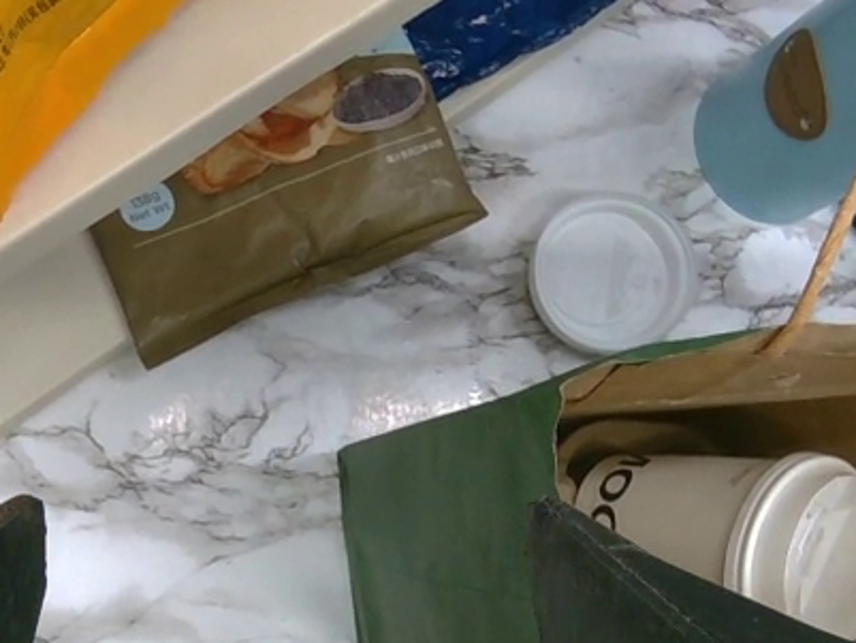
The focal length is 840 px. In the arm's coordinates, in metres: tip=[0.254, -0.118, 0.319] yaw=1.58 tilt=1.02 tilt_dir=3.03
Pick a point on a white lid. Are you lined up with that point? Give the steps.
White lid: pixel (611, 272)
Where the gripper would land if lowered vertically: (201, 521)
Gap right in the image ≈ 0.230 m
Gap up in the image ≈ 0.142 m
Image right, in the arm's axes = (cos(yaw), sin(yaw)) = (cos(1.58), sin(1.58)) = (-0.009, 1.000)
Image up, in the arm's axes = (-sin(yaw), cos(yaw)) = (-1.000, -0.009)
Move = gap right × image right + gap up × image up = 0.230 × (-0.009, 1.000) + 0.142 × (-1.000, -0.009) = (-0.144, 0.229) m
Goal = tip + move = (0.254, -0.118) + (-0.144, 0.229) = (0.110, 0.111) m
Distance to move = √((-0.144)² + 0.229²) = 0.271 m
Lined up (within 0.02 m)? 0.271 ≥ 0.02, so no
